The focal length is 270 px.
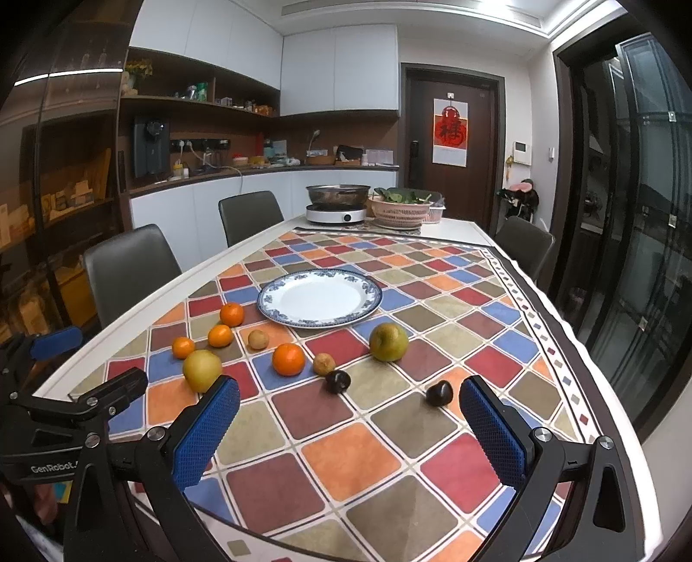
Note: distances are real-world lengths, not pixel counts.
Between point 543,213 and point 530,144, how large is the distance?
0.732m

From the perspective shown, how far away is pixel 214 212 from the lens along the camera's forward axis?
1.274 meters

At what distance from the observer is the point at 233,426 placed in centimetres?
23.1

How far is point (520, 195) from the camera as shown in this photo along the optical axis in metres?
1.762

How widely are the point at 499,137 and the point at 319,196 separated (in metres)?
1.973

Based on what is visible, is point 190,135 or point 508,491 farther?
point 190,135

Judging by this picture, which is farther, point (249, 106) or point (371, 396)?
point (249, 106)

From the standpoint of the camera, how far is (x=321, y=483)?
0.606 feet

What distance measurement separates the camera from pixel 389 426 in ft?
0.790

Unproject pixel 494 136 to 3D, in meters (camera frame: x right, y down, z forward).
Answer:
(1.357, -1.521, 1.904)

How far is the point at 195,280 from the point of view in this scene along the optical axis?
1.809ft

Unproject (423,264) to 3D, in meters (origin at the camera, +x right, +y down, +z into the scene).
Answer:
(0.183, -0.083, 0.644)

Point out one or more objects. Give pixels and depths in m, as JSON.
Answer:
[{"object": "yellow pear", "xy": [202, 370], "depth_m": 0.251}, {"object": "green pear", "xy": [388, 342], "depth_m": 0.309}, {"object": "empty blue-rimmed white plate", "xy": [277, 301], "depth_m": 0.456}]

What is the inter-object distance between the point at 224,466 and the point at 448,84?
2.905 meters

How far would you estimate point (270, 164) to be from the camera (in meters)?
2.027

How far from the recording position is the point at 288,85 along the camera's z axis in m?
1.706

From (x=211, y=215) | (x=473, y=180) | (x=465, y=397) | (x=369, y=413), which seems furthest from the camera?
(x=473, y=180)

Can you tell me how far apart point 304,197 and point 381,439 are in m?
2.205
